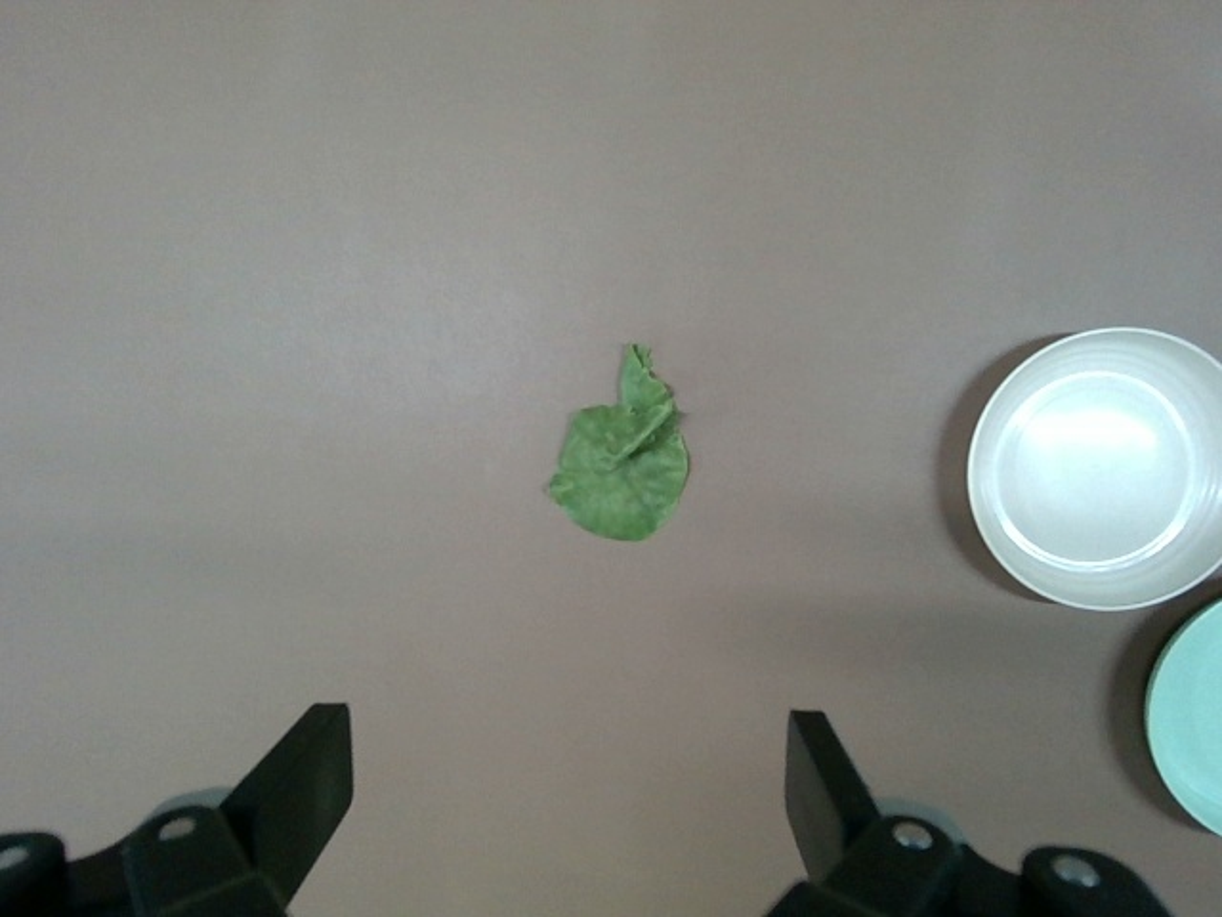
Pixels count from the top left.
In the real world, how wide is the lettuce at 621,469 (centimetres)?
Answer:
9.3 cm
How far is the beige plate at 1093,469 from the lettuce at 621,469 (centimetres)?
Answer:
33.6 cm
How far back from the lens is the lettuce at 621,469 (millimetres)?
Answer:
549 mm
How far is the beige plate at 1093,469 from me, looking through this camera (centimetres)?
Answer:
52.1 cm
